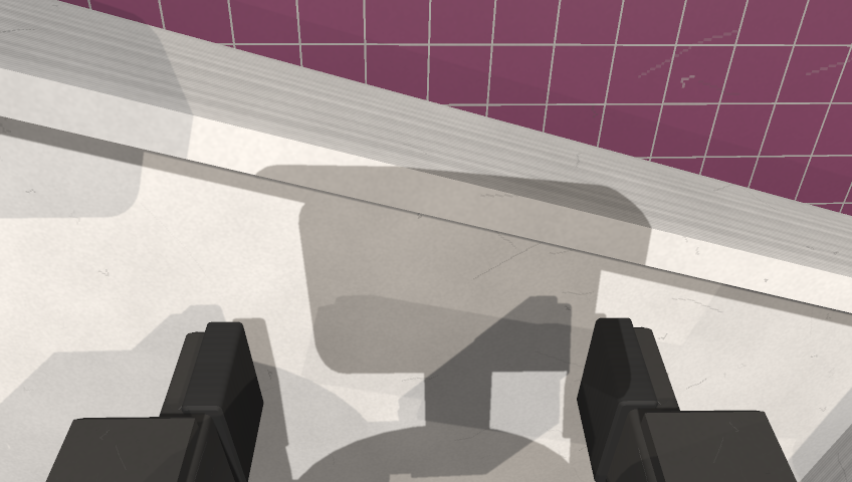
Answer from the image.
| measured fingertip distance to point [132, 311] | 0.057 meters |
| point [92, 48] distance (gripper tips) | 0.076 meters |
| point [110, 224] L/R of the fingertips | left |
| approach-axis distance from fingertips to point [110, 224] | 0.012 meters |
